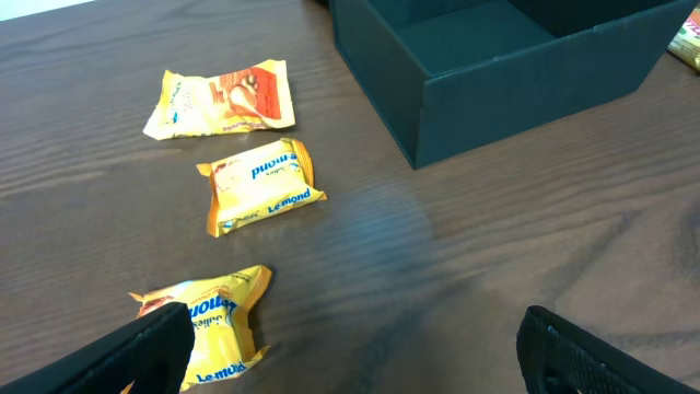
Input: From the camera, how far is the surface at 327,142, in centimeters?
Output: The camera is 28.5 centimeters from the surface at 327,142.
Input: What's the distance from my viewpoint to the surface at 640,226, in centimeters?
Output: About 22.2 centimeters.
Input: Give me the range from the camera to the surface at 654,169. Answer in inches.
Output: I'd estimate 9.7 inches.
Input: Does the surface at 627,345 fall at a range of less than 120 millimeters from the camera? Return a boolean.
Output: False
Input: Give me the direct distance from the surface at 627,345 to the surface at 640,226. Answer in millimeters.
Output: roughly 80 millimeters
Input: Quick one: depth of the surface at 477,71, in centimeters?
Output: 20.5 centimeters from the camera.
